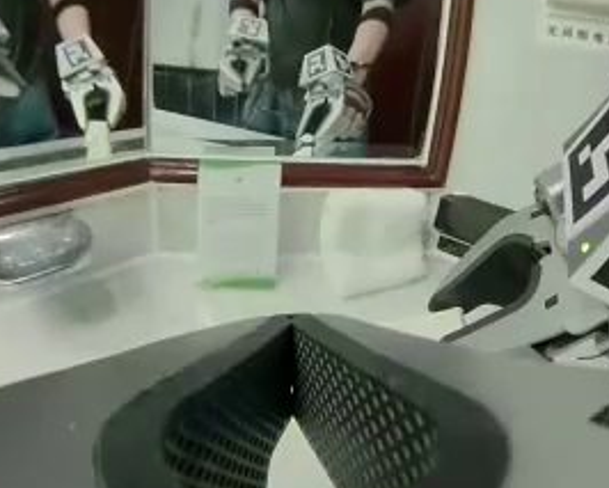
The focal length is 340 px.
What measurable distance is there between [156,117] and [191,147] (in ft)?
0.18

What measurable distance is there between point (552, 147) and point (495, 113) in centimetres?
8.0

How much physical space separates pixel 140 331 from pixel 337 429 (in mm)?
296

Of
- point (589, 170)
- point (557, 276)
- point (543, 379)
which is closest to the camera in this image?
point (543, 379)

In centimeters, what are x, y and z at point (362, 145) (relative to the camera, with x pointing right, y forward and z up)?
(7.4, 41.3, 12.0)

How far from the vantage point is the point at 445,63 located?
369 mm

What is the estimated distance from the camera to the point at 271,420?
10.5 cm

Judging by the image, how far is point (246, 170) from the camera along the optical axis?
0.37 m

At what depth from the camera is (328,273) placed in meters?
0.43

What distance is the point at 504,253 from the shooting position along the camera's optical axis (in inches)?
8.86

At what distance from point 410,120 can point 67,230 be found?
41.4cm

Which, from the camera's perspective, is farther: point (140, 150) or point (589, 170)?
point (140, 150)

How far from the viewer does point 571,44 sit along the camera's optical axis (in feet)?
0.93

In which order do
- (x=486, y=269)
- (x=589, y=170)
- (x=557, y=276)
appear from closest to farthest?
(x=589, y=170)
(x=557, y=276)
(x=486, y=269)

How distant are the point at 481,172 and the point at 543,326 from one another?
308 mm

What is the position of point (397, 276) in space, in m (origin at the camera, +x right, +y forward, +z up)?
(0.113, 0.429, -0.042)

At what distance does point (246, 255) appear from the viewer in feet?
1.29

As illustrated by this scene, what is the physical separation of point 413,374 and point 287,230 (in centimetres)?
37.1

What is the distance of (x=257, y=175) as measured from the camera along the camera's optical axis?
1.226 feet

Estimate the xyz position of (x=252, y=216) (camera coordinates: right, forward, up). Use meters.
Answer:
(-0.057, 0.384, 0.029)

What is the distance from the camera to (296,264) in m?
0.45

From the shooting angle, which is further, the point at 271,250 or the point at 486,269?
the point at 271,250

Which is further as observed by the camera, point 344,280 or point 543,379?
point 344,280
